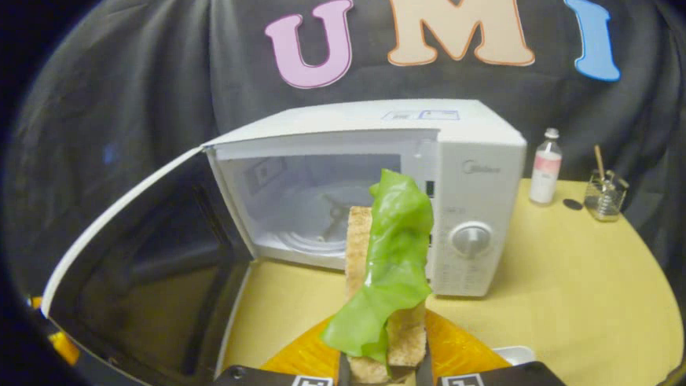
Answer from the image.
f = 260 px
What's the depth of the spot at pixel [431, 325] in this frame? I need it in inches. about 4.1 in
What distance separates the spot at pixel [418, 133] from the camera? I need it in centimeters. about 22.9 cm
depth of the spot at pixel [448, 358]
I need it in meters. about 0.074 m
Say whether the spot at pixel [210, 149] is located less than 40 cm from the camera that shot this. yes
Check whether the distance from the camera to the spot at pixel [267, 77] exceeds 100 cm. no
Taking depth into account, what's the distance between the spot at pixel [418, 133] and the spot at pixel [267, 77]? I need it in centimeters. about 64.4 cm
